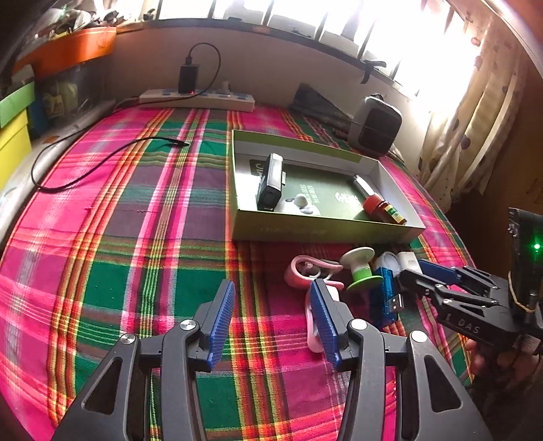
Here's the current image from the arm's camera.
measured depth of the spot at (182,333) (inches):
2.7
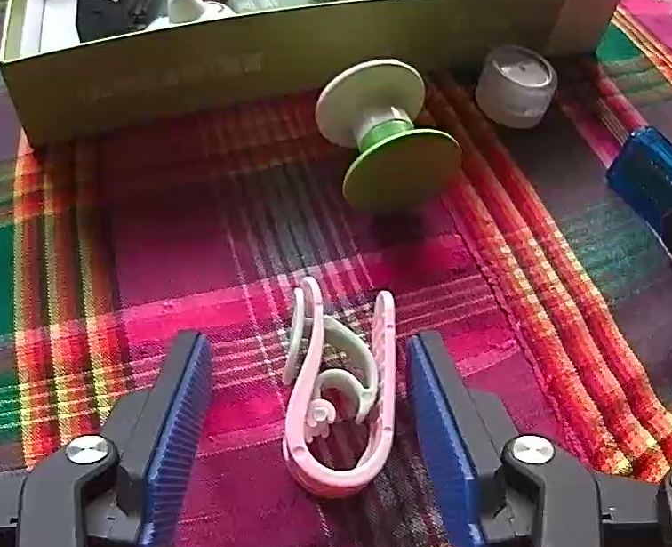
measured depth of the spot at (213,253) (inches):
5.7
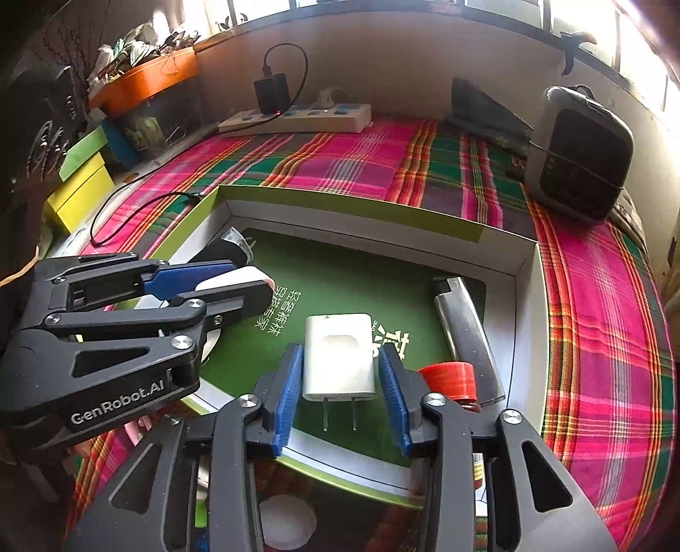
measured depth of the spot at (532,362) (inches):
3.8
